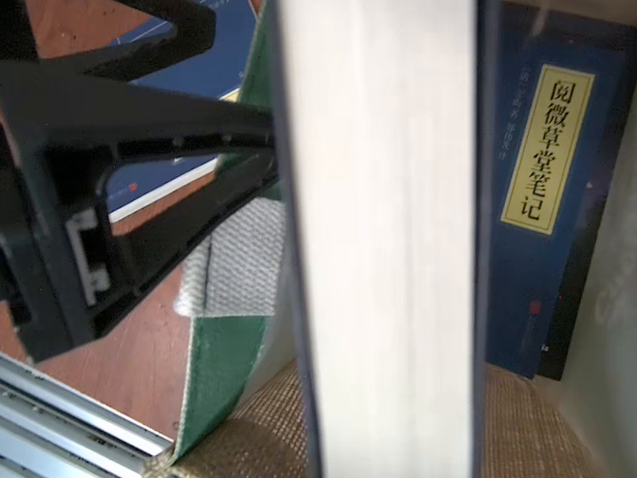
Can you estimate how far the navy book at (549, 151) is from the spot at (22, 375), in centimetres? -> Approx. 47.4 centimetres
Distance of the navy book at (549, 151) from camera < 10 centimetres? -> Nope
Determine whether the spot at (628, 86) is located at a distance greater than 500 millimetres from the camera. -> Nope
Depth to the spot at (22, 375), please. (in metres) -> Approx. 0.453 metres
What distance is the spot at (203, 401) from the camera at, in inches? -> Approx. 6.1 inches
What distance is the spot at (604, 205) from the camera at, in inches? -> Approx. 9.1 inches
